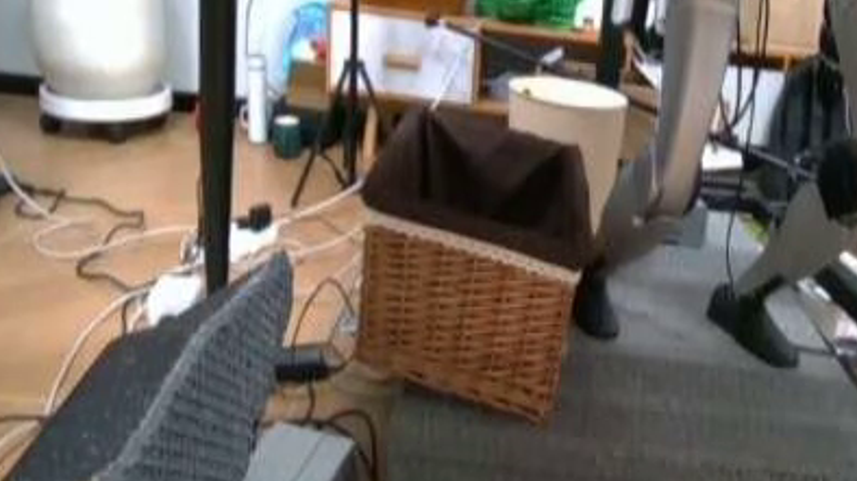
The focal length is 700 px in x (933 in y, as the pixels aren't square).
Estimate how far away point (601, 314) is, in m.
1.268
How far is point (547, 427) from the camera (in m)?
1.009
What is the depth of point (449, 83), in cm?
228.3
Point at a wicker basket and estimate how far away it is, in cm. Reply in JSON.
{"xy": [466, 316], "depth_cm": 98.0}
